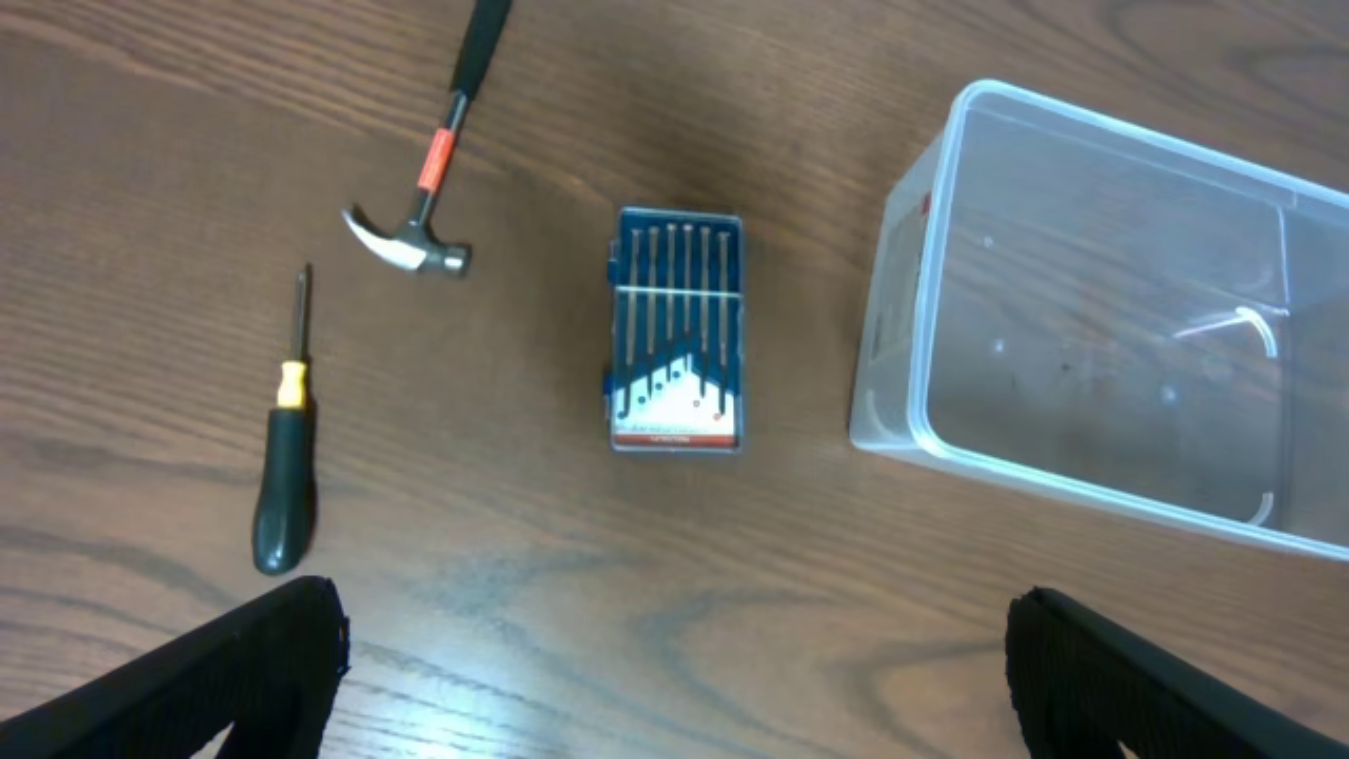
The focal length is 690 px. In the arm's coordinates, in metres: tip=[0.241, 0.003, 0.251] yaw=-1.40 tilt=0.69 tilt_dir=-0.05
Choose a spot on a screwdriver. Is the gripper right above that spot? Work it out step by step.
Screwdriver: pixel (283, 517)
Where the gripper would land: (581, 552)
Error right in the image: about -0.138 m
Error up in the image: about 0.015 m
Image right, in the arm's axes = (cos(yaw), sin(yaw)) = (cos(-1.40), sin(-1.40)) = (0.170, -0.985)
Image up, in the arm's axes = (-sin(yaw), cos(yaw)) = (0.985, 0.170)
Move = error right * image right + error up * image up = -0.138 * (0.170, -0.985) + 0.015 * (0.985, 0.170) = (-0.009, 0.138) m
Target = tip + move = (0.241, 0.003) + (-0.009, 0.138) = (0.232, 0.141) m
Length of the move = sqrt((-0.009)^2 + 0.138^2) = 0.138 m
Lined up (within 0.02 m)? 0.138 >= 0.02, so no
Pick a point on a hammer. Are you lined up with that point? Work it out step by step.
Hammer: pixel (414, 251)
Where the gripper would land: (581, 552)
Error right in the image: about -0.093 m
Error up in the image: about 0.150 m
Image right, in the arm's axes = (cos(yaw), sin(yaw)) = (cos(-1.40), sin(-1.40)) = (0.170, -0.985)
Image up, in the arm's axes = (-sin(yaw), cos(yaw)) = (0.985, 0.170)
Move = error right * image right + error up * image up = -0.093 * (0.170, -0.985) + 0.150 * (0.985, 0.170) = (0.132, 0.117) m
Target = tip + move = (0.241, 0.003) + (0.132, 0.117) = (0.373, 0.120) m
Length of the move = sqrt(0.132^2 + 0.117^2) = 0.176 m
Lined up (within 0.02 m)? 0.176 >= 0.02, so no
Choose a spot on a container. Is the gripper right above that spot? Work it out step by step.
Container: pixel (1103, 361)
Where the gripper would land: (581, 552)
Error right in the image: about 0.312 m
Error up in the image: about 0.116 m
Image right, in the arm's axes = (cos(yaw), sin(yaw)) = (cos(-1.40), sin(-1.40)) = (0.170, -0.985)
Image up, in the arm's axes = (-sin(yaw), cos(yaw)) = (0.985, 0.170)
Move = error right * image right + error up * image up = 0.312 * (0.170, -0.985) + 0.116 * (0.985, 0.170) = (0.167, -0.288) m
Target = tip + move = (0.241, 0.003) + (0.167, -0.288) = (0.408, -0.285) m
Length of the move = sqrt(0.167^2 + (-0.288)^2) = 0.333 m
Lined up (within 0.02 m)? 0.333 >= 0.02, so no
